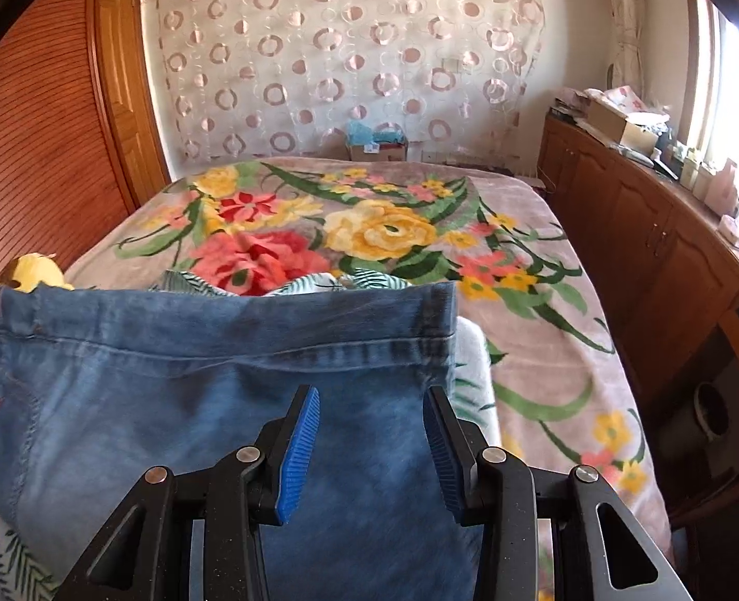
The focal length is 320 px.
Query: Q: distance between the surface at (397,65) and the floral blanket @ (373,230) (inches)?
Result: 48.3 inches
Query: Please tell me the depth of the floral blanket @ (373,230) as seen from the camera. [inches]
Result: 32.1 inches
Query: Can you tell how far the surface at (417,322) is from the camera (inches)?
Result: 7.2 inches
Query: At what distance from the camera does the surface at (380,326) appear (inches)?
Result: 7.4 inches
Query: How much distance separates the camera from the surface at (311,415) (inches)?
Result: 4.1 inches
Query: For my depth test, please say which of the surface at (391,302) and the surface at (397,65) is the farther object.
Result: the surface at (397,65)
Query: From where the camera stands, is the surface at (290,130) or the surface at (372,250) closer?
Result: the surface at (372,250)
